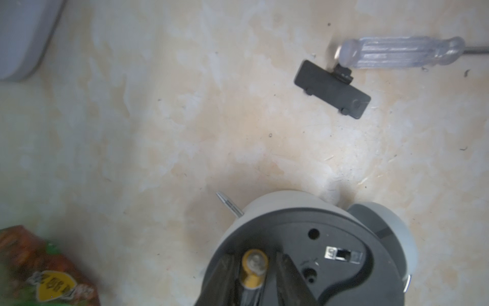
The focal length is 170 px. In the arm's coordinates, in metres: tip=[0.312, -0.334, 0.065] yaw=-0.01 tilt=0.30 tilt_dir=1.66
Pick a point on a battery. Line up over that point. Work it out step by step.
Battery: at (255, 264)
Going straight down, the gripper lands at: (250, 258)
Gap right in the picture ≈ 0.003 m
Gap up in the picture ≈ 0.010 m (measured parallel to the ground, though from here the point appears below the landing spot)
Picture right, in the arm's axes = (cos(yaw), sin(yaw)) = (cos(-0.01), sin(-0.01)) = (1.000, -0.010)
Picture up, in the arm's axes = (-sin(yaw), cos(yaw)) = (0.010, 1.000)
Move = gap right × picture right + gap up × picture up = 0.003 × (1.000, -0.010) + 0.010 × (0.010, 1.000) = (0.003, 0.010) m
Goal = tip + move = (0.312, -0.334) + (0.003, 0.010) = (0.315, -0.324) m
Length of the move = √(0.003² + 0.010²) = 0.010 m
Already lined up (within 0.02 m)? 0.010 < 0.02, so yes
